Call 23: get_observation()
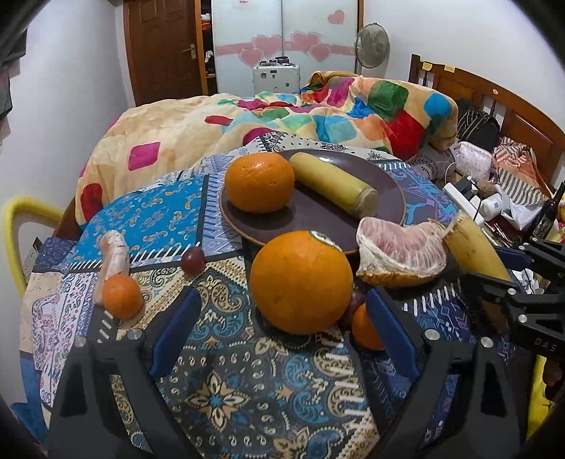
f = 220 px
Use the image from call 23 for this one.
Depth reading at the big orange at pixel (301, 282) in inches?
The big orange at pixel (301, 282) sits about 4.2 inches away.

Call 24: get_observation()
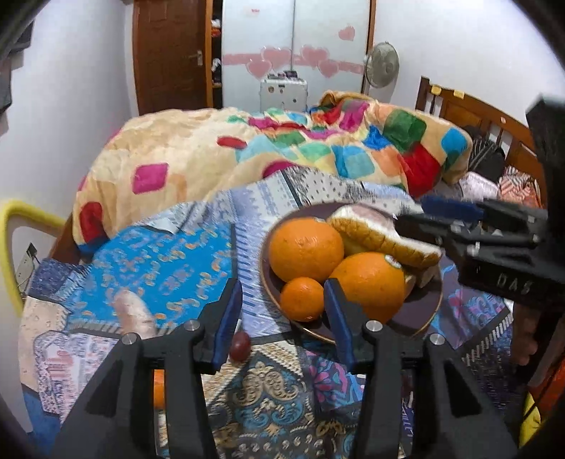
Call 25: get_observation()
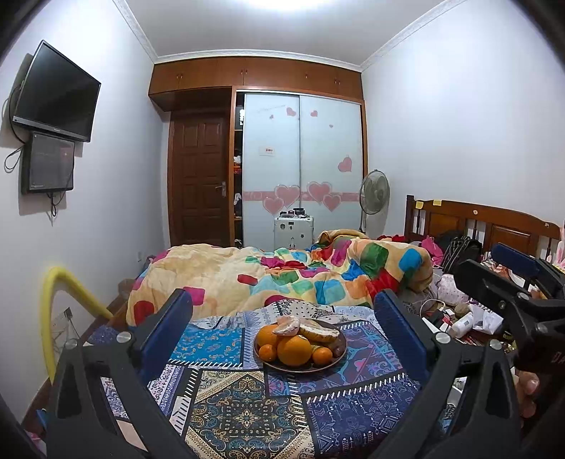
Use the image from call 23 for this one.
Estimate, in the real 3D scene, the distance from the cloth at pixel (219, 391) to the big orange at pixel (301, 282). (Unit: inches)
Looks like 3.4 inches.

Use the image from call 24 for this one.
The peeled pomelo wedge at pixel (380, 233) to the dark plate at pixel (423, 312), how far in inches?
They're about 3.4 inches apart.

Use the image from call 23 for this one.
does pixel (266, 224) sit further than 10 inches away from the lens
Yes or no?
No

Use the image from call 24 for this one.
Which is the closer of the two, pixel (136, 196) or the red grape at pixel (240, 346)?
That would be the red grape at pixel (240, 346).

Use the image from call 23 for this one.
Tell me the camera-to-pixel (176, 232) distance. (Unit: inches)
8.4 inches, roughly.

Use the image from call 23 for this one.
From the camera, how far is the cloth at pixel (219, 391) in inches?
That's 4.1 inches.

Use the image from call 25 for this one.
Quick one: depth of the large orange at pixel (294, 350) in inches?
13.5 inches from the camera.

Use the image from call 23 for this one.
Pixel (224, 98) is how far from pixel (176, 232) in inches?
Roughly 31.1 inches.

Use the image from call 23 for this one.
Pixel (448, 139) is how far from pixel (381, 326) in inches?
I'd say 31.7 inches.

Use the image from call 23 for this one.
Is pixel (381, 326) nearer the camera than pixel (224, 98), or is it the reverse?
Looks like pixel (381, 326).

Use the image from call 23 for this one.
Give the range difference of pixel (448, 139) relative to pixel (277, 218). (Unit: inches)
Roughly 13.9 inches farther from the camera.

